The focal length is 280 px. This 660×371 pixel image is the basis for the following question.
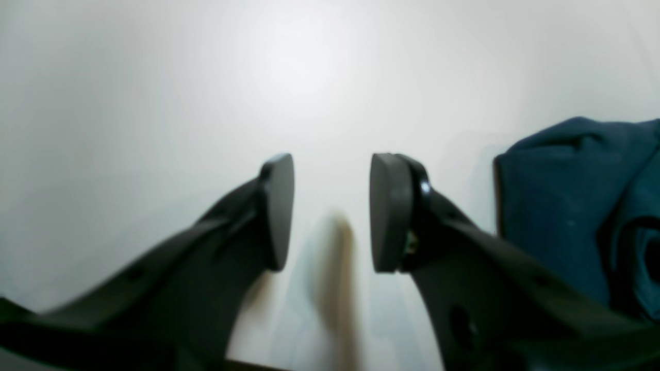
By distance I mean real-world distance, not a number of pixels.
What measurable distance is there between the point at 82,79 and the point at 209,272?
130 mm

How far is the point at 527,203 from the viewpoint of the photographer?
6.18 inches

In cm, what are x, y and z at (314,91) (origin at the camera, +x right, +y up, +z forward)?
(-1.1, 5.3, 15.4)

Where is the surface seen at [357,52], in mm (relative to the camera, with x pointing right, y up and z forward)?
(12, 78, 160)

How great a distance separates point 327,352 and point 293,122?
12.3cm

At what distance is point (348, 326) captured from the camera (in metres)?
0.150

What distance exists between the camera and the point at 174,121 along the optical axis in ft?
0.453

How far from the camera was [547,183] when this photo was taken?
0.496 ft

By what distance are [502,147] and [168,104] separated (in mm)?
193

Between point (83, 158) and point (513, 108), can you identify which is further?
point (513, 108)

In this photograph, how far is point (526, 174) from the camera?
0.521 feet

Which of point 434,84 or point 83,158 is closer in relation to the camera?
point 83,158

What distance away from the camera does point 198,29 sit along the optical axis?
0.469 ft

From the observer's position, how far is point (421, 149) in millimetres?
165

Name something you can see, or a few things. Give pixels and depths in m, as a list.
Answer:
- bare table [205,78]: 0.142 m

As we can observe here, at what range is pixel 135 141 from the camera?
134 mm

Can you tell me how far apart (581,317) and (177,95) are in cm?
16.7
